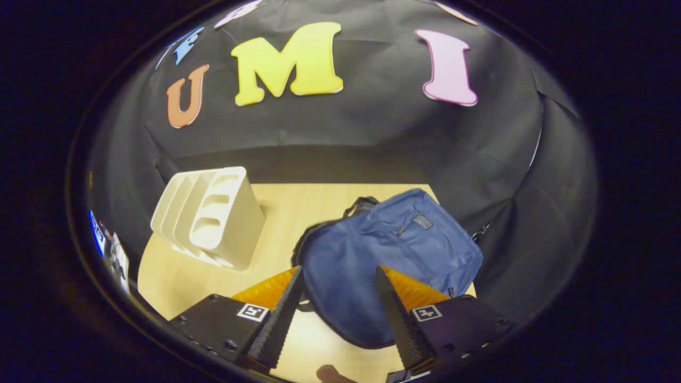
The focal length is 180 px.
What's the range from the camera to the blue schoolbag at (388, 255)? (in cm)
34.1 cm from the camera.
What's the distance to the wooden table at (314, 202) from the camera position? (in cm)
Approximately 56.4 cm.
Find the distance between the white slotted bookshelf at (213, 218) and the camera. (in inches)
The camera is 12.9 in from the white slotted bookshelf at (213, 218).
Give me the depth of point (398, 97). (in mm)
It's about 354 mm away.
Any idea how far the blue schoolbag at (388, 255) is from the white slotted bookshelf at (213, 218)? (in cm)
My estimate is 40.1 cm.
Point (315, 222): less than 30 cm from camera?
no
